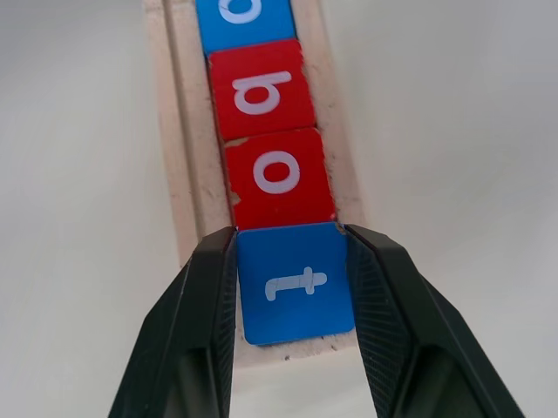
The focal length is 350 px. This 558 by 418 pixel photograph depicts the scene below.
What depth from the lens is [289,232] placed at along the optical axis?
9.6 centimetres

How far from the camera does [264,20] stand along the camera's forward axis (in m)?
0.11

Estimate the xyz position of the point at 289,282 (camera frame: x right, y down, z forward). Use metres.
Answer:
(0.004, 0.020, 0.095)

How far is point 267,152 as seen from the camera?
0.341 feet

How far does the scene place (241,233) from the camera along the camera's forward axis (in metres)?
0.10

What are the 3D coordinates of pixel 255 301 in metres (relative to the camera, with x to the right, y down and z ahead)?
(-0.005, 0.026, 0.094)

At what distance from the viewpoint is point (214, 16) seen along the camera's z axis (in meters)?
0.11

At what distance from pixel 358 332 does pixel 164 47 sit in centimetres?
10.7

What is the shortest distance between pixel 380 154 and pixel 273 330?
65 mm

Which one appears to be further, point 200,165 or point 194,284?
point 200,165

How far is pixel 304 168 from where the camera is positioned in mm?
102

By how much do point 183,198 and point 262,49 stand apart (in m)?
0.05

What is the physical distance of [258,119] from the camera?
0.10 meters

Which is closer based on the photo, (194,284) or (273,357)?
(194,284)

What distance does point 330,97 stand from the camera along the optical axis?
0.376 feet

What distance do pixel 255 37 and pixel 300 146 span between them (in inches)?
1.57

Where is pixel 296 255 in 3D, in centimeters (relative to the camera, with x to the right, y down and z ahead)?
(0.6, 1.3, 9.5)

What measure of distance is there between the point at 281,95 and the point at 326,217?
0.04 m

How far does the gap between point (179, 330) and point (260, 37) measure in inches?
3.64

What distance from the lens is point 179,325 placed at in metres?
0.06

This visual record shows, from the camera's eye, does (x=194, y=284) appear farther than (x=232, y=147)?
No
